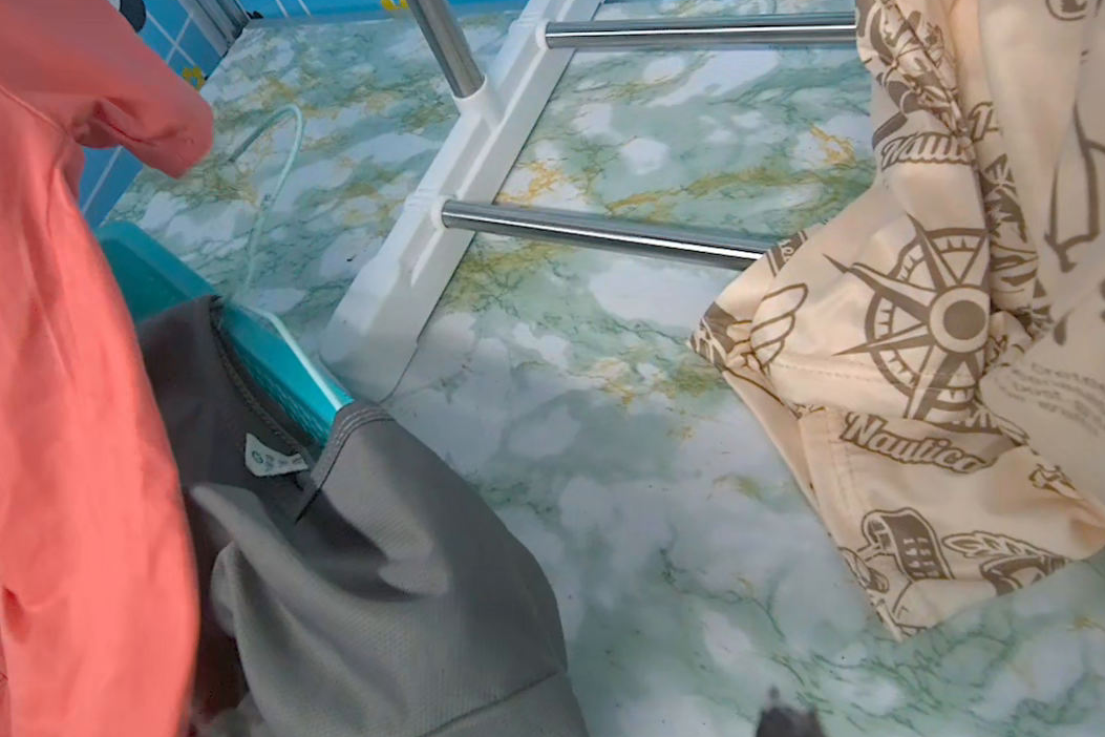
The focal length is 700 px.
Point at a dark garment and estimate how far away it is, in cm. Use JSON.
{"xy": [378, 595], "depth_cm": 21.3}
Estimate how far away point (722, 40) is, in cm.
47.5
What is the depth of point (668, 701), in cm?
29.1
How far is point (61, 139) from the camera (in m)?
0.206
